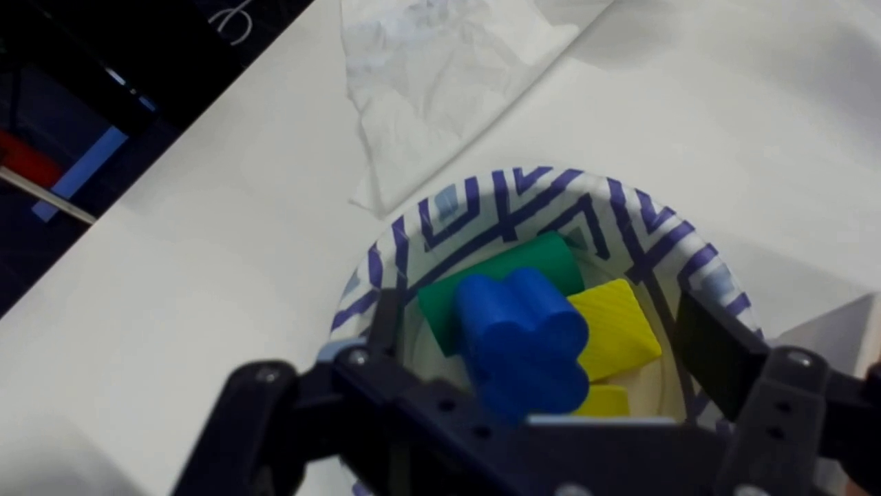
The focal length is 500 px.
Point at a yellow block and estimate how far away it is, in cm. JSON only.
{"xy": [622, 348], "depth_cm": 17.7}
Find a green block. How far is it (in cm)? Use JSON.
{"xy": [542, 253], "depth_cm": 19.6}
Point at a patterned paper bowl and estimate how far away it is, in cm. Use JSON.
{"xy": [631, 242], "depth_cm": 19.6}
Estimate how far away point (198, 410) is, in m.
0.229
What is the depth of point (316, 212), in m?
0.255
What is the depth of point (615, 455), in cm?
8.7
